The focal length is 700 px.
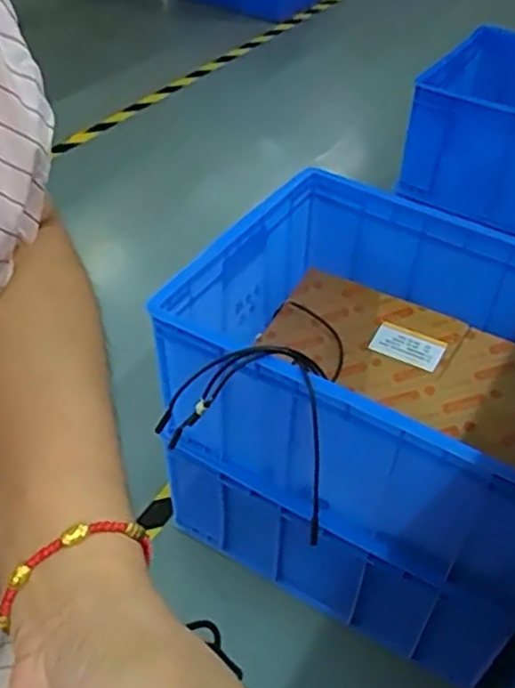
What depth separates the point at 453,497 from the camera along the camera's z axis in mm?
739

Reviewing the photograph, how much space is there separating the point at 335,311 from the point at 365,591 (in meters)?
0.39

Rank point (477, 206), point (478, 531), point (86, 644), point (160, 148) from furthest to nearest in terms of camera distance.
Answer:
point (160, 148) > point (477, 206) > point (478, 531) > point (86, 644)

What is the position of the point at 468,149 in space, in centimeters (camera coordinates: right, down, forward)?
(41.2, -37.8, 136.3)

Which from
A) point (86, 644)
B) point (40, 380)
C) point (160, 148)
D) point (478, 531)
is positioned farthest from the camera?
point (160, 148)

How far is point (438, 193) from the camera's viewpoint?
1.45 m

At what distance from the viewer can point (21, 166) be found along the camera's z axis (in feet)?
0.93

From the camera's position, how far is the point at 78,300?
1.169ft

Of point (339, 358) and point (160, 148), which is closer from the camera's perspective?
point (339, 358)

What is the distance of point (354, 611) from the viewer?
37.30 inches

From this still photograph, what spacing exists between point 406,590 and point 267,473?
0.23 m

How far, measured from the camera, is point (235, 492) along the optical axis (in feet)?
3.04

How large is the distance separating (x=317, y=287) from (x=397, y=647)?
518 millimetres

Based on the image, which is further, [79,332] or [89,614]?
[79,332]

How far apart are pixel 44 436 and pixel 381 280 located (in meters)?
0.85

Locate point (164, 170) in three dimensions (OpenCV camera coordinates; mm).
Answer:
(-295, -552, 2267)

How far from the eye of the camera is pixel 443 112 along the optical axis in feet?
4.41

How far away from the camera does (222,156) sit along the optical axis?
240.0 cm

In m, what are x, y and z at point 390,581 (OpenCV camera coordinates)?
(0.168, 0.297, 0.866)

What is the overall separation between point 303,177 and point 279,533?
1.643 feet

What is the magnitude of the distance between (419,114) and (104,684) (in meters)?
1.33

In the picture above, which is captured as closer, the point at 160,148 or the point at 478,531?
the point at 478,531

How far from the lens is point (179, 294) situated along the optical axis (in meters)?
0.86
